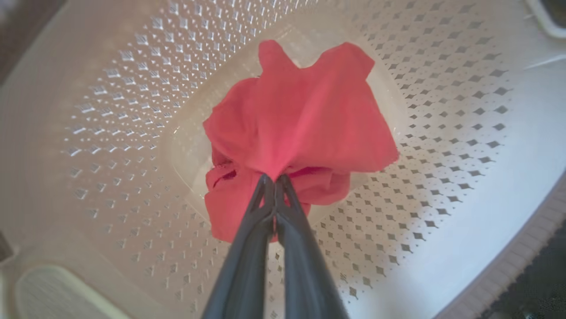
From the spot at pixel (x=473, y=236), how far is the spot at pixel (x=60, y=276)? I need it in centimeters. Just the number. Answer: 24.3
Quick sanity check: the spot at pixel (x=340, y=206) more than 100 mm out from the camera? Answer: Yes
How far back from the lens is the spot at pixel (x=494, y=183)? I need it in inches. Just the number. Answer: 5.7
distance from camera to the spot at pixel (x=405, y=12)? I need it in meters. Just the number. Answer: 0.156
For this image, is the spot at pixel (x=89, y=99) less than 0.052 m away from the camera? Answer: No
